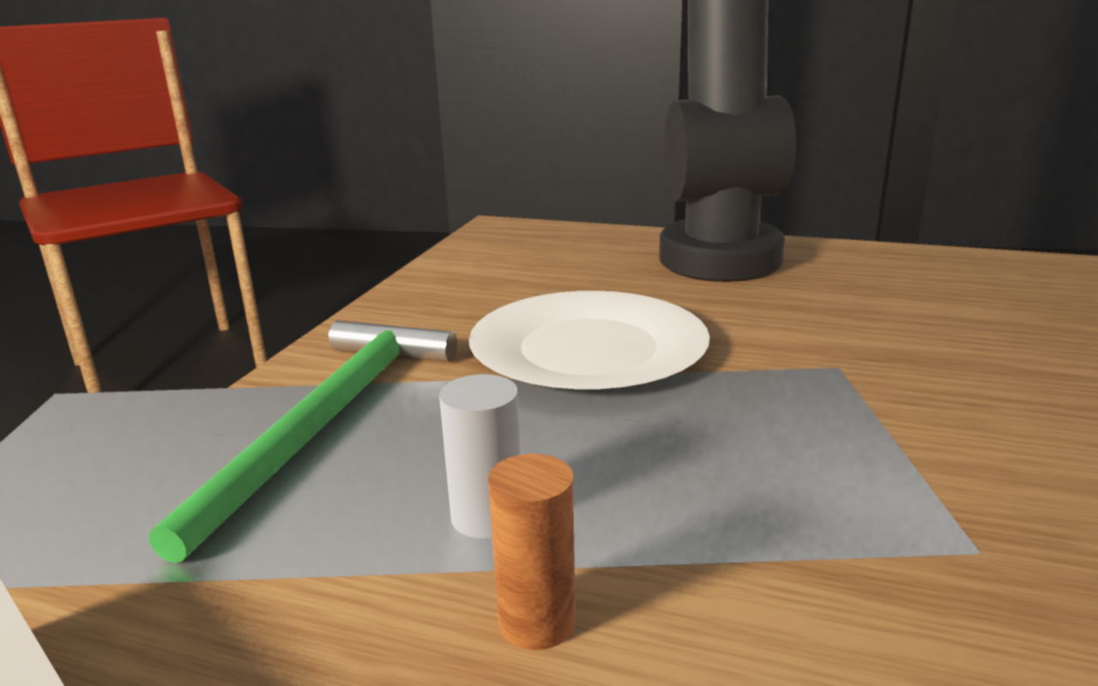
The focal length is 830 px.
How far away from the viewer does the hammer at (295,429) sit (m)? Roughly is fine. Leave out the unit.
0.6
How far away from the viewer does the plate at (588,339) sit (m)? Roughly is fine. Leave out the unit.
0.7
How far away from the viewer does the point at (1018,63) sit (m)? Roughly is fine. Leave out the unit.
2.6
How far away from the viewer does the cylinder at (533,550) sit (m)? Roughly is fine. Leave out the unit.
0.4
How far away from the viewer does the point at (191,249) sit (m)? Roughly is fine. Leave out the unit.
3.1
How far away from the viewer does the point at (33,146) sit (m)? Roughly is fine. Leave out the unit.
2.0
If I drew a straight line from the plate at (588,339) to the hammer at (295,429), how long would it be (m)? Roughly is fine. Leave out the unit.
0.3
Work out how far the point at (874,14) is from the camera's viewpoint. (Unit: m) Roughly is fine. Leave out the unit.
2.7
